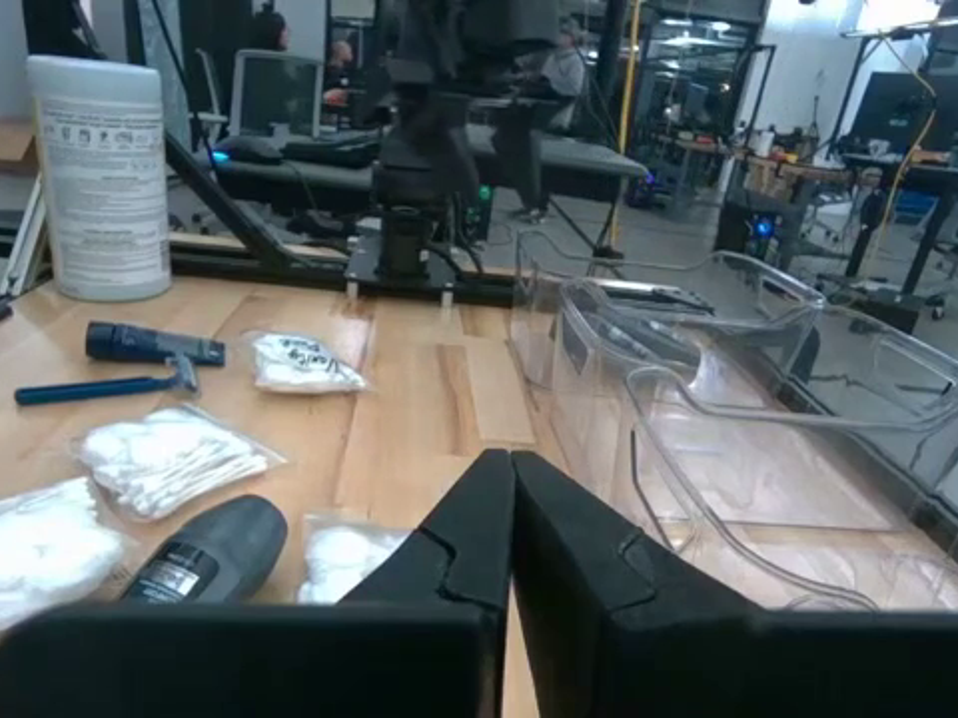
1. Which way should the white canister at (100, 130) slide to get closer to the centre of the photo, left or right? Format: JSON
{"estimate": "right"}
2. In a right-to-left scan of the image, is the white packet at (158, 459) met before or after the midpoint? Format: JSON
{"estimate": "after"}
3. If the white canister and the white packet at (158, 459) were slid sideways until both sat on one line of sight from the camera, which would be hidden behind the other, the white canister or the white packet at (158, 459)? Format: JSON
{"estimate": "the white canister"}
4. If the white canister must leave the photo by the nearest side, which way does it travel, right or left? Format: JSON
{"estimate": "left"}
